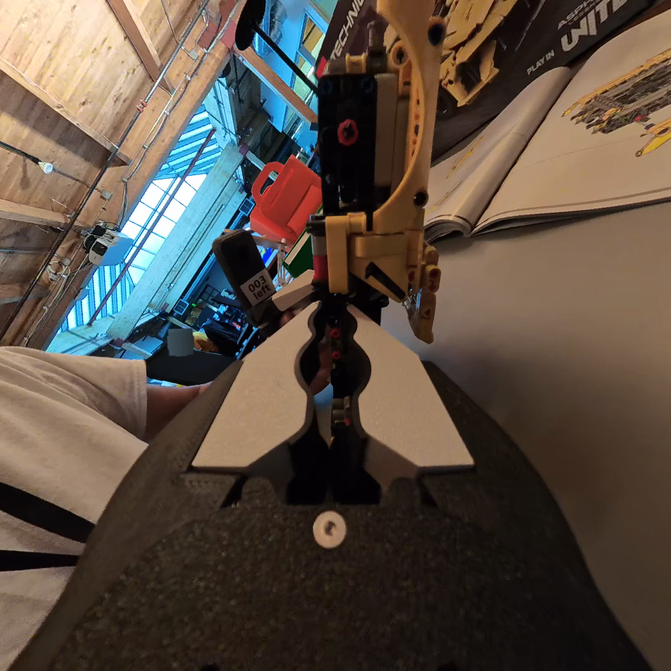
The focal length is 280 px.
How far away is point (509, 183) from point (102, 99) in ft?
17.500

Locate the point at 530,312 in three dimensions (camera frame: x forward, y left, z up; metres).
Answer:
(0.188, -0.130, 0.015)

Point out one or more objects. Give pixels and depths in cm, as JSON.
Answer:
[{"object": "dark set box", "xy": [508, 54], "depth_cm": 33.8}]

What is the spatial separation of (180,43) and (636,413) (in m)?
5.730

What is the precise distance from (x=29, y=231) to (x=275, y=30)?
16.393 ft

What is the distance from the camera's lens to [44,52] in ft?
8.815

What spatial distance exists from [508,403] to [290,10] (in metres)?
7.091

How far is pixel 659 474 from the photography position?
10.5 cm

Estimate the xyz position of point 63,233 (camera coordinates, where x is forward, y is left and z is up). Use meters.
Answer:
(3.890, 3.764, 1.408)

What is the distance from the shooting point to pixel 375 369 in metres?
0.091

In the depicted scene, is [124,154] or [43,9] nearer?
[43,9]

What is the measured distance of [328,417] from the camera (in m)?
0.331

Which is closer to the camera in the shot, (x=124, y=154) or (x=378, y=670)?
(x=378, y=670)

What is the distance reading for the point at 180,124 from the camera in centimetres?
435.4

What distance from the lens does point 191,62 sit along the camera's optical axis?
423.6 centimetres

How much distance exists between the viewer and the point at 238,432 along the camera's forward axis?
7.1 cm

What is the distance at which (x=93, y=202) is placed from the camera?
4.221m

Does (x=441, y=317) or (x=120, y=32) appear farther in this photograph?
(x=120, y=32)
